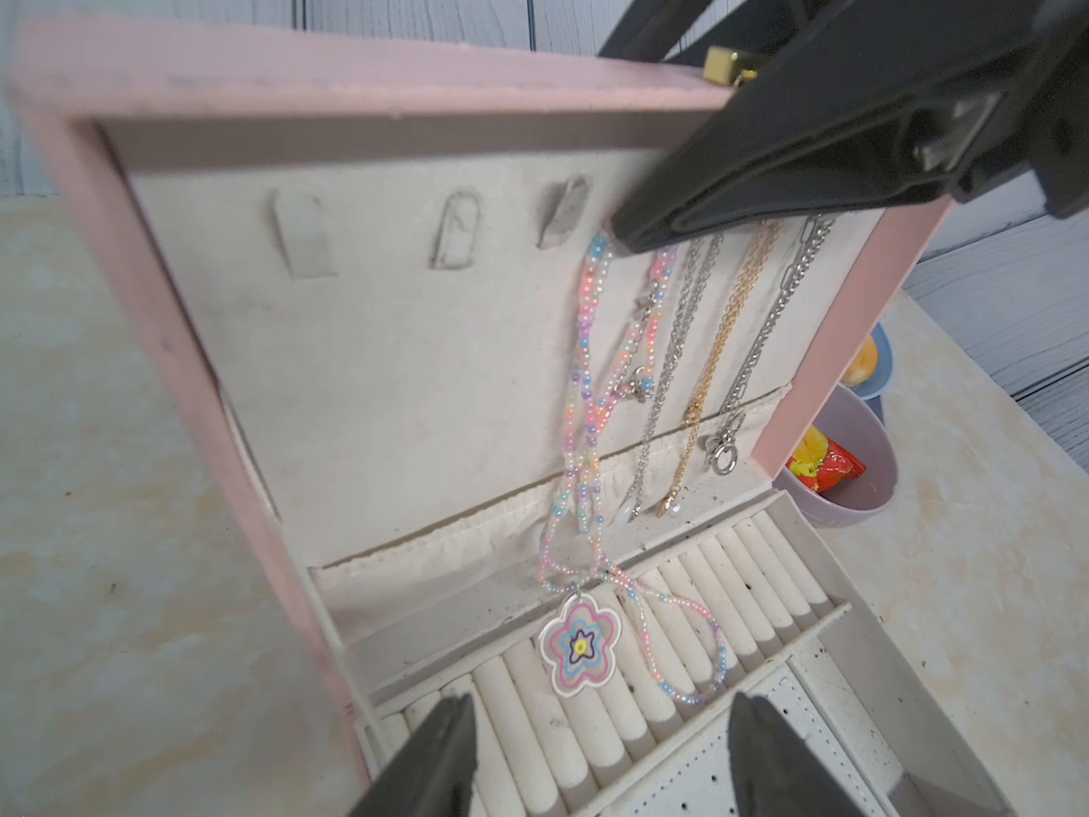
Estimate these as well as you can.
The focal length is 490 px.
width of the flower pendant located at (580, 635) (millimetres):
34
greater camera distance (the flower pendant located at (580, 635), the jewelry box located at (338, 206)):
flower pendant
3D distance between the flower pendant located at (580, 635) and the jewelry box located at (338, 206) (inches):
6.6
